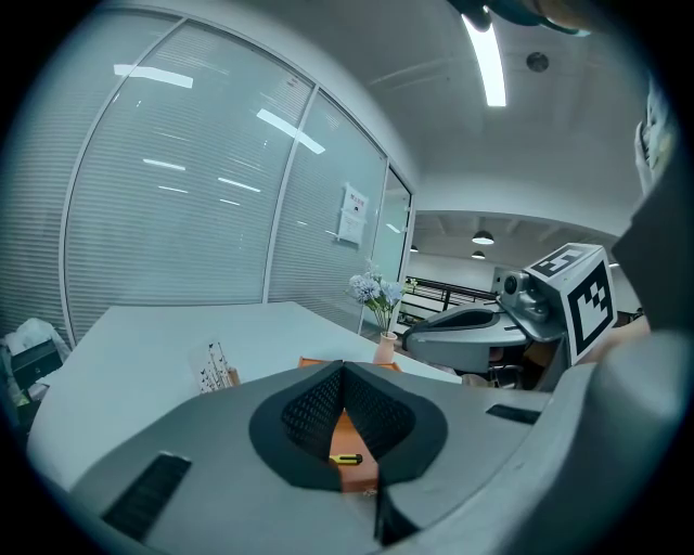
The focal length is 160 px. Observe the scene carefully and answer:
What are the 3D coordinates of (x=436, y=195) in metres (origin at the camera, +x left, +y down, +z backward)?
(-1.418, -1.329, -2.289)

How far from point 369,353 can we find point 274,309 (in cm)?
56.3

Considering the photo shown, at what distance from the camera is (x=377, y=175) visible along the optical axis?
157.4 centimetres

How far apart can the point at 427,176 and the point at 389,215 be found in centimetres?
131.1

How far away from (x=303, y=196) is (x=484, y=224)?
511.9cm

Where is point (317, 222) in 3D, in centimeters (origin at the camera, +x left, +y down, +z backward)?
(22.4, -39.7, -112.9)

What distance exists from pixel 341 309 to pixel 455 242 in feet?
14.511

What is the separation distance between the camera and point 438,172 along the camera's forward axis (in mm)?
2270

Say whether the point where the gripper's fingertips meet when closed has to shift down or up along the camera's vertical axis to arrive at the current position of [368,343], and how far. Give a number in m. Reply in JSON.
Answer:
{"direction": "down", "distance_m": 0.222}

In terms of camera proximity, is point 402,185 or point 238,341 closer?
point 238,341

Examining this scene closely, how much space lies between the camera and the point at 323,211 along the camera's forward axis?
1151mm

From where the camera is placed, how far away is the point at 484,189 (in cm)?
183.7

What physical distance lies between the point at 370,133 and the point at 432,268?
13.802 ft

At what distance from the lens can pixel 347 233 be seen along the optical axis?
54.15 inches

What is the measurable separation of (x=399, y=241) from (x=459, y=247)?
305.5 cm

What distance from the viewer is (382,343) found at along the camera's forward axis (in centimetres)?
44.9

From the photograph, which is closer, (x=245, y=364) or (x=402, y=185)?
(x=245, y=364)

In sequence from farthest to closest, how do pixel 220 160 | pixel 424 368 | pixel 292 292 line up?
pixel 292 292, pixel 220 160, pixel 424 368

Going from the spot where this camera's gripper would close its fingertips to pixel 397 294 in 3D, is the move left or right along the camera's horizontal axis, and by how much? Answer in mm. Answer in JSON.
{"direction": "right", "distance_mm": 114}

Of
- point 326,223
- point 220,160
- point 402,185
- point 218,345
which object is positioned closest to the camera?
point 218,345

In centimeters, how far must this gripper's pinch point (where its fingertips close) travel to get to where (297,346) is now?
50.2

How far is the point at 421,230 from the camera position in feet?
15.446

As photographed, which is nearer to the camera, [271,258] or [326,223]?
[271,258]

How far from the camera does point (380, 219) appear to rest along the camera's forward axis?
67.49 inches

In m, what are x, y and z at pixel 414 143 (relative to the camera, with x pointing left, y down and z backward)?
(-1.090, -2.212, -2.132)

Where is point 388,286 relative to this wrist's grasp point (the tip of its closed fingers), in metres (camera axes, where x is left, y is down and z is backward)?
(-0.094, -0.031, -0.296)

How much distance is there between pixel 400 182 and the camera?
210.8 centimetres
